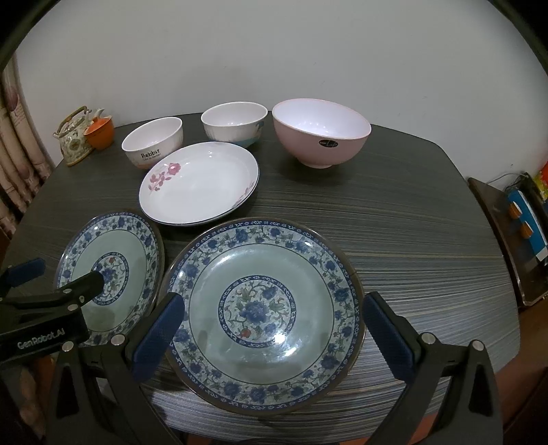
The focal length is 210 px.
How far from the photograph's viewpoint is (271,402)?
0.422ft

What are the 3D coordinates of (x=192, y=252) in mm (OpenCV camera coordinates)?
(-84, 20, 206)

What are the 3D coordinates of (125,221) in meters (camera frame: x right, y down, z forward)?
(-0.198, -0.015, 0.232)

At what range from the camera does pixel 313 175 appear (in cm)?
31.1

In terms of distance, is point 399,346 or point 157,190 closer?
point 399,346

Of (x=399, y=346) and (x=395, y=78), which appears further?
(x=395, y=78)

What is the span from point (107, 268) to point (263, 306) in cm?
19.7

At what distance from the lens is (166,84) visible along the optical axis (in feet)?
1.266

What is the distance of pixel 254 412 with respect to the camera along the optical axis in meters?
0.119

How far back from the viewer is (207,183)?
28.3cm

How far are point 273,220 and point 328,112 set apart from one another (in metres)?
0.231

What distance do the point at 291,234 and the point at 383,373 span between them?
17.7 centimetres

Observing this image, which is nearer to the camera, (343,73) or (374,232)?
(374,232)

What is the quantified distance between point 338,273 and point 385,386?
13.0cm

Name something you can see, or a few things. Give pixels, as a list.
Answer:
- orange cup (99, 131)
- pink bowl (322, 131)
- low shelf (513, 232)
- white bowl (234, 123)
- flowered teapot (73, 137)

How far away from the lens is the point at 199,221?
0.702 feet

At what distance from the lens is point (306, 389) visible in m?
0.136

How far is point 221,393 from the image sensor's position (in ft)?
0.432
